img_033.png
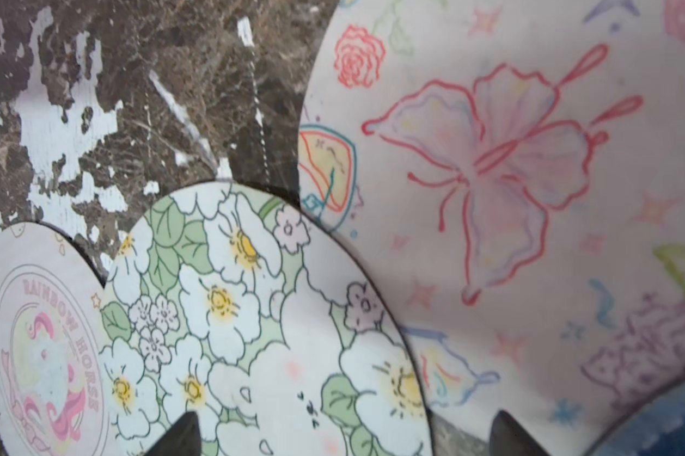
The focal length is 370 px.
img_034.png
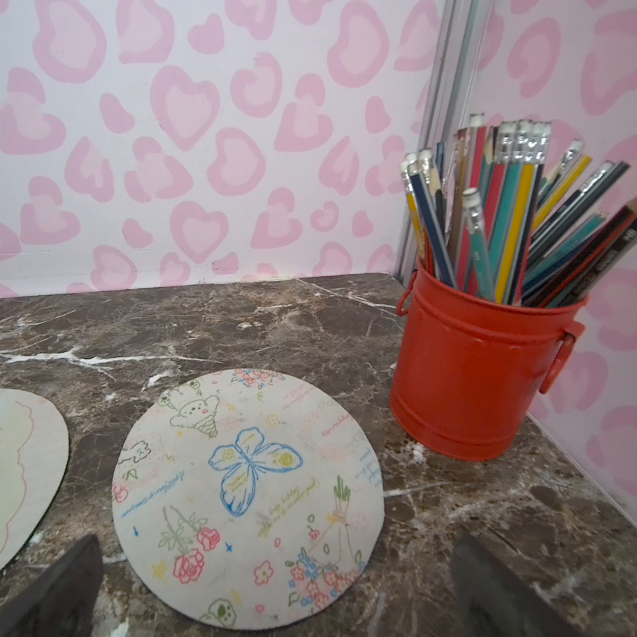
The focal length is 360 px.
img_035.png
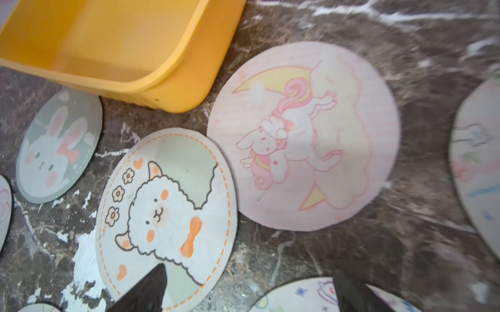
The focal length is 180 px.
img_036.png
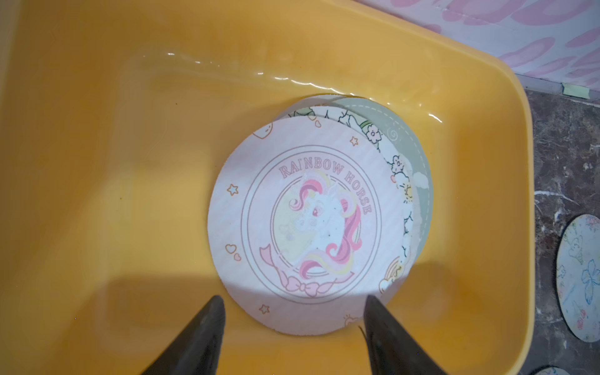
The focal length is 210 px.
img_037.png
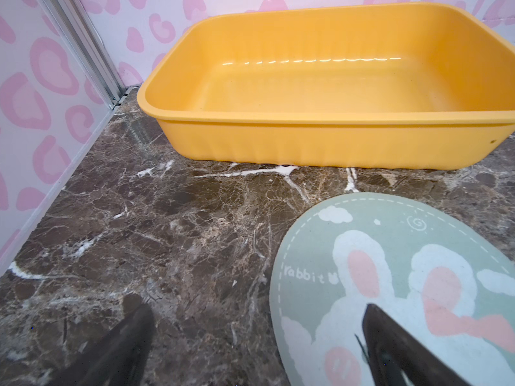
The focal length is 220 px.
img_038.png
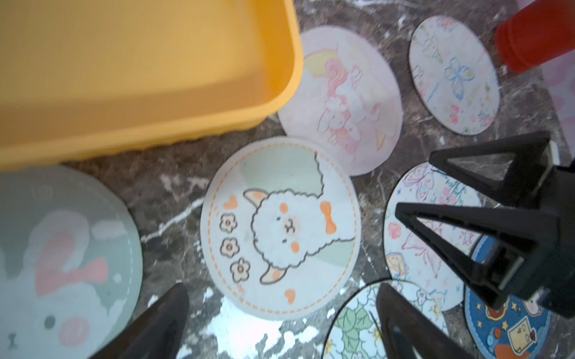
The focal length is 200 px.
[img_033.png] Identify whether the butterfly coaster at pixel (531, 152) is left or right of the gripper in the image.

For the butterfly coaster at pixel (531, 152), it's right.

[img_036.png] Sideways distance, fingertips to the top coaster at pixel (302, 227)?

It comes to 0.7 centimeters to the right.

